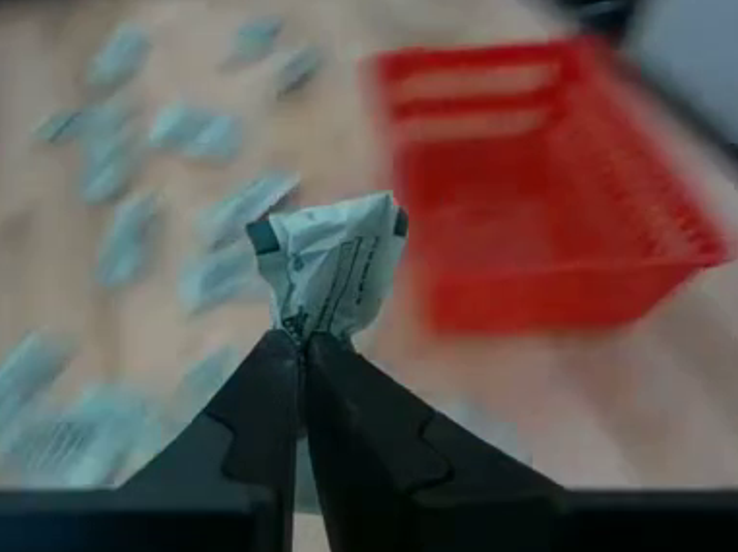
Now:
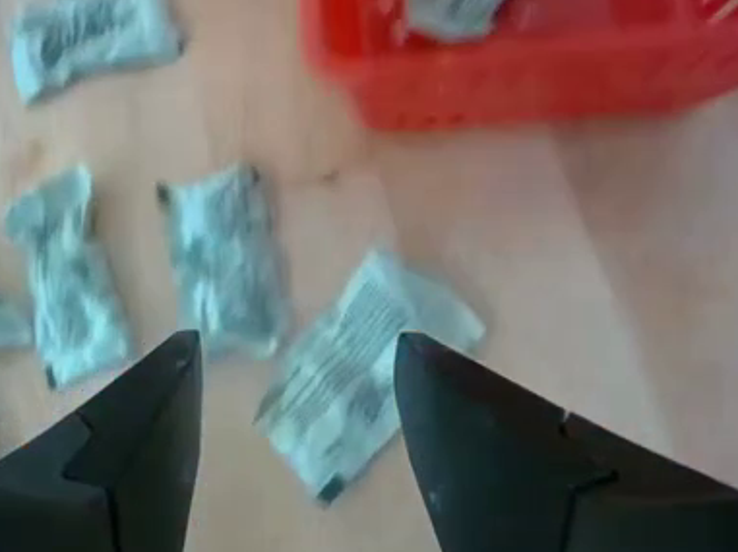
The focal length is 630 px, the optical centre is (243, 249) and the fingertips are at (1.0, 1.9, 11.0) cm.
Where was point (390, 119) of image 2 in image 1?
[448, 318]
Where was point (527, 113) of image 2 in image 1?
[530, 319]
